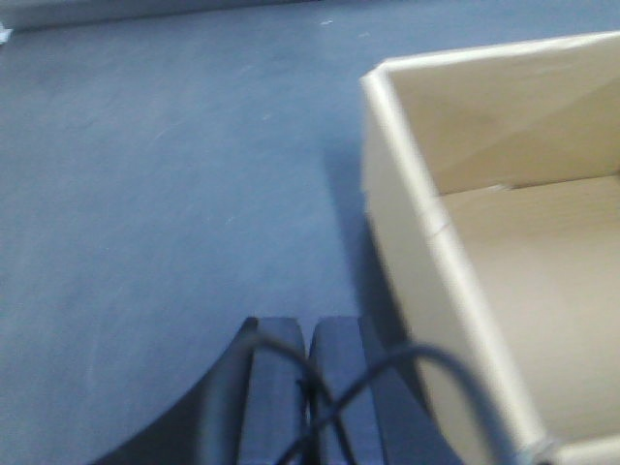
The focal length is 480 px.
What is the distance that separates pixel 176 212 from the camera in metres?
0.588

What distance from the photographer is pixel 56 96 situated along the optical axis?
0.738m

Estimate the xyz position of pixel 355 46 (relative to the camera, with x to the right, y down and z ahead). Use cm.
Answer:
(9.2, -26.5, 76.9)

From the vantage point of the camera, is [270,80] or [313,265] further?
[270,80]

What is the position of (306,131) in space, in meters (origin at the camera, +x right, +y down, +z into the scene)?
(0.012, -0.114, 0.680)

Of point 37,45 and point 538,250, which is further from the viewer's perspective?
point 37,45

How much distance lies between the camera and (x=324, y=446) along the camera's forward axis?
7.1 centimetres

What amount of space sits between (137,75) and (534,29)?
658 millimetres

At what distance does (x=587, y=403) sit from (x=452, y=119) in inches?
10.90

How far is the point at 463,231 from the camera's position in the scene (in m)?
0.504

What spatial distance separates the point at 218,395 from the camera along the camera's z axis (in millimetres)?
79

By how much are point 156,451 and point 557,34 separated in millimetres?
886

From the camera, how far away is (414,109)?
1.464 feet

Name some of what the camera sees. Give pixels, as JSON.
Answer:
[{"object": "black cable", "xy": [410, 356]}]

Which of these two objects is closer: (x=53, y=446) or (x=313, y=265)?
(x=53, y=446)

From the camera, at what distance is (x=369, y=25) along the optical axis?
2.525 feet

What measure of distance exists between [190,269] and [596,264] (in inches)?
16.51

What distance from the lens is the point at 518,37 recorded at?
0.780 meters
